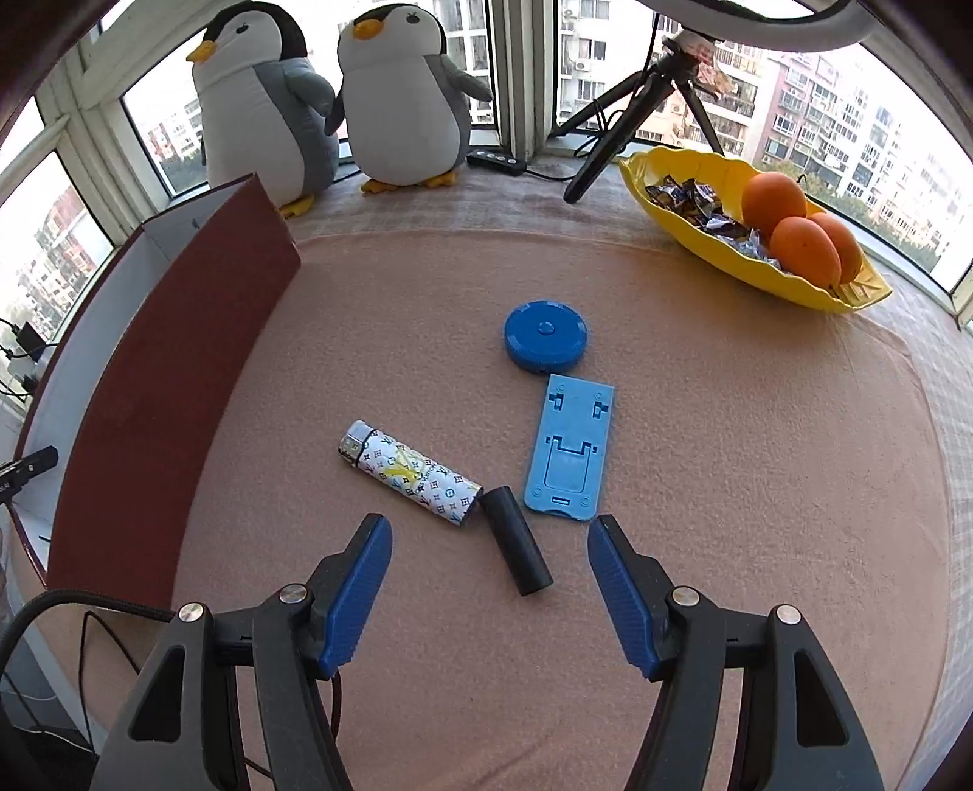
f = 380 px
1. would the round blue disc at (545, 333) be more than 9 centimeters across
No
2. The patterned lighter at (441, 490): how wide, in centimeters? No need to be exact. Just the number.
2
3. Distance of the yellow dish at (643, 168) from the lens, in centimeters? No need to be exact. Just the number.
26
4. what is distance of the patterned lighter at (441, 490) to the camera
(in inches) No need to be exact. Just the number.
7
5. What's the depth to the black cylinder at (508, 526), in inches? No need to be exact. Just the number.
7
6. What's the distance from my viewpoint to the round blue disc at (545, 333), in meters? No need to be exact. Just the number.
0.21
